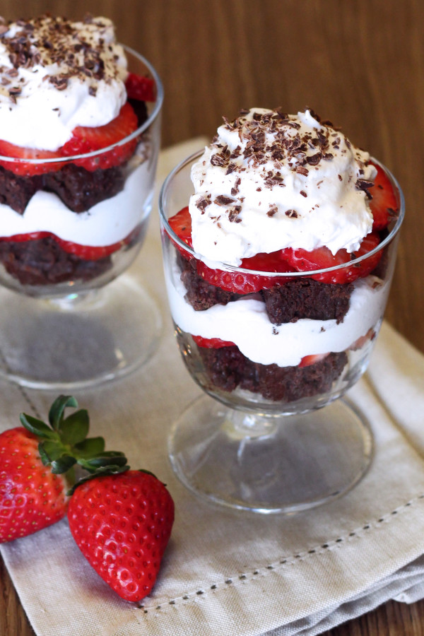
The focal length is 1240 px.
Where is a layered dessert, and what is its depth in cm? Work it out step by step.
Location: (280, 258)
Opposite edges: (266, 401), (299, 112)
Size in pixels = √((299 - 266)² + (401 - 112)²) = 291 px
Actual size ≈ 9.6 cm
Depth = focal length × actual size / size in pixels = 1240 × 9.6 / 291 = 40.9 cm
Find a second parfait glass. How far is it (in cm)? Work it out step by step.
Location: (269, 373)
Opposite edges: (198, 155), (286, 511)
Size in pixels = √((286 - 198)² + (511 - 155)²) = 367 px
Actual size ≈ 12.9 cm
Depth = focal length × actual size / size in pixels = 1240 × 12.9 / 367 = 43.6 cm
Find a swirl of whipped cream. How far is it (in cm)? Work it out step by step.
Location: (279, 187)
Opposite edges: (190, 200), (375, 173)
Size in pixels = √((375 - 190)² + (200 - 173)²) = 187 px
Actual size ≈ 6.1 cm
Depth = focal length × actual size / size in pixels = 1240 × 6.1 / 187 = 40.4 cm
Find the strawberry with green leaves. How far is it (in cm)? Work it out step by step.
Location: (123, 528)
Opposite edges: (106, 469), (137, 601)
Size in pixels = √((137 - 106)² + (601 - 469)²) = 136 px
Actual size ≈ 4.5 cm
Depth = focal length × actual size / size in pixels = 1240 × 4.5 / 136 = 41.0 cm
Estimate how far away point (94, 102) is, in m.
0.467
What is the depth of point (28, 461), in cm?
42.9
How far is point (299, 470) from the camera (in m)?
0.478
